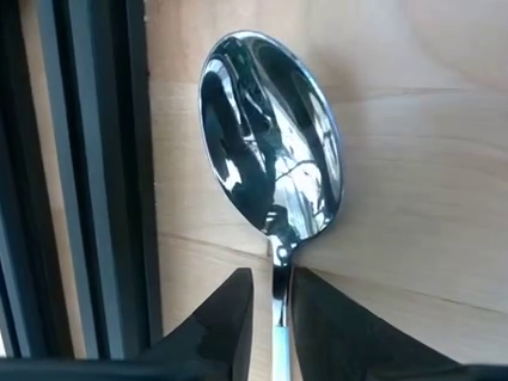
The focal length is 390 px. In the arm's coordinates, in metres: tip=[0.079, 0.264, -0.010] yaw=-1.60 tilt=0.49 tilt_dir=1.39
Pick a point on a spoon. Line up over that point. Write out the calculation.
Spoon: at (270, 146)
Where the gripper would land: (269, 286)
Error right in the image ≈ 0.003 m
Error up in the image ≈ 0.040 m
Image right, in the arm's axes = (cos(yaw), sin(yaw)) = (cos(-1.60), sin(-1.60)) = (-0.029, -1.000)
Image up, in the arm's axes = (-sin(yaw), cos(yaw)) = (1.000, -0.029)
Move = error right × image right + error up × image up = 0.003 × (-0.029, -1.000) + 0.040 × (1.000, -0.029) = (0.040, -0.004) m
Target = tip + move = (0.079, 0.264) + (0.040, -0.004) = (0.119, 0.260) m
Length of the move = √(0.040² + (-0.004)²) = 0.040 m
Lined up before moving (within 0.02 m)? 0.040 ≥ 0.02, so no
